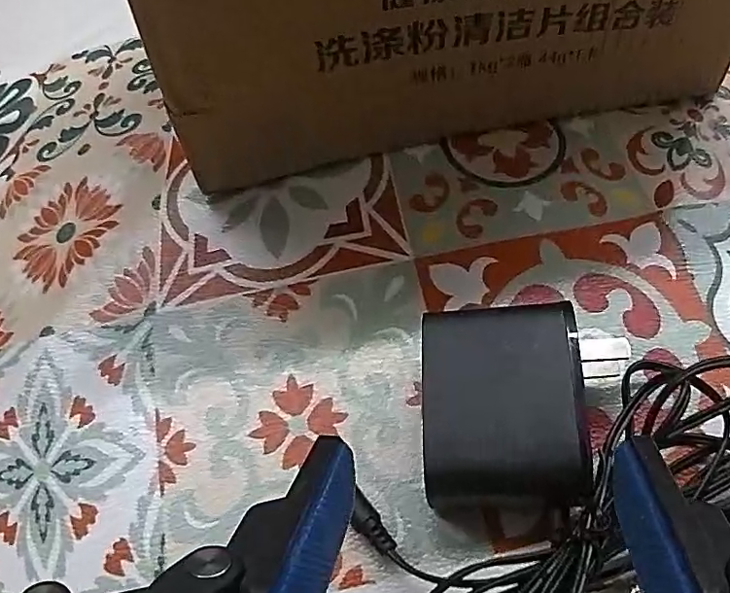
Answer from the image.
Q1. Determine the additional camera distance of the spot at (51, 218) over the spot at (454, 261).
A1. Relative to the camera, the spot at (51, 218) is deeper than the spot at (454, 261) by 37 mm.

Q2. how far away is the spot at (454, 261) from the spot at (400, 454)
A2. Between the spot at (400, 454) and the spot at (454, 261), the distance is 68 mm.

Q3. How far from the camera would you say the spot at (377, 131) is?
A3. The spot at (377, 131) has a depth from the camera of 213 mm.

